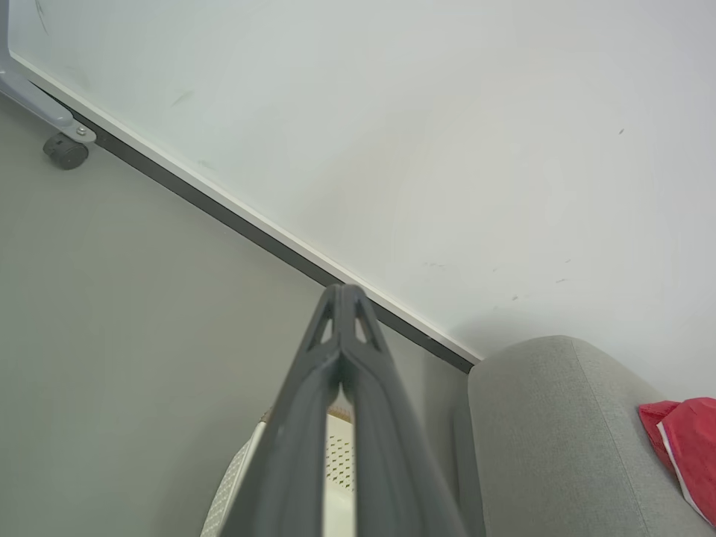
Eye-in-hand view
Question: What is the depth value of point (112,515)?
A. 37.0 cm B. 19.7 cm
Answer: A

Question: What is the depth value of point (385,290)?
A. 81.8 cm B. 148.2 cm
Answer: A

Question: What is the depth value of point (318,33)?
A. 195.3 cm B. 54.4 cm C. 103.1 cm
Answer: B

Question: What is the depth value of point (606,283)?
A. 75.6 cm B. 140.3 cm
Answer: A

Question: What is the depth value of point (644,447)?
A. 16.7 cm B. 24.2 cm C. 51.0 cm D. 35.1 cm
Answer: C

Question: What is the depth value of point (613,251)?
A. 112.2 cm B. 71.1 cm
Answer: B

